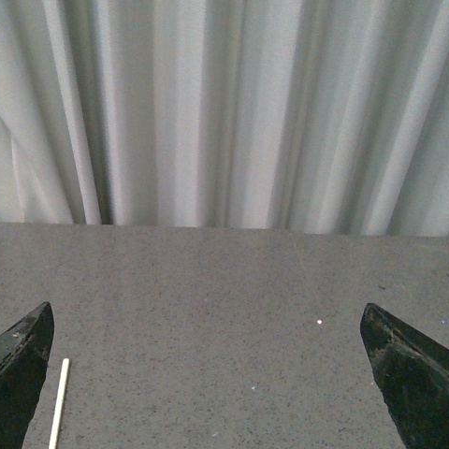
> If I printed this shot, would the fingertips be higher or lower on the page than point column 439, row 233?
Lower
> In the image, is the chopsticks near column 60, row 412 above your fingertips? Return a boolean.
False
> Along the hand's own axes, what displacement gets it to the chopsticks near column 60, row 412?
Left by 12.0 centimeters / down by 28.0 centimeters / forward by 15.5 centimeters
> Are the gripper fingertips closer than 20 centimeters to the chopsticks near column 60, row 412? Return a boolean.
False
